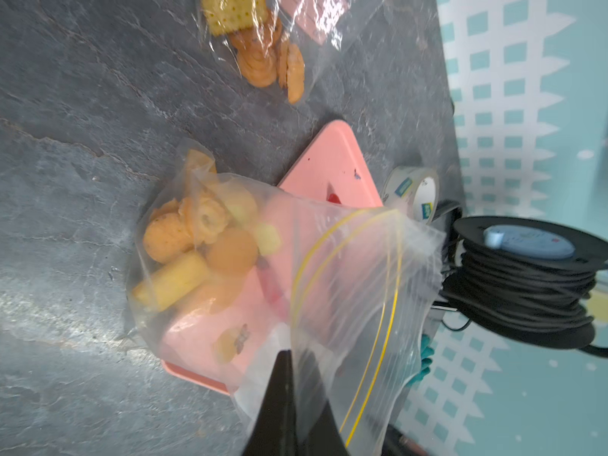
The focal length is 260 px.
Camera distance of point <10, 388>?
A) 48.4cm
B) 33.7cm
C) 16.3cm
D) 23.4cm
C)
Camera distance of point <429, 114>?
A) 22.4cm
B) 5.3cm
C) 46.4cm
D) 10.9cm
C)
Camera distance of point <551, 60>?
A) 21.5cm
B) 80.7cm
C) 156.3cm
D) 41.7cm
D)
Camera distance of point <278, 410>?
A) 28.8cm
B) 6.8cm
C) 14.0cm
B)
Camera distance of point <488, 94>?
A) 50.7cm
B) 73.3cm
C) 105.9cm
A)
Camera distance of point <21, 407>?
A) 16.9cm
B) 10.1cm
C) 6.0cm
A)
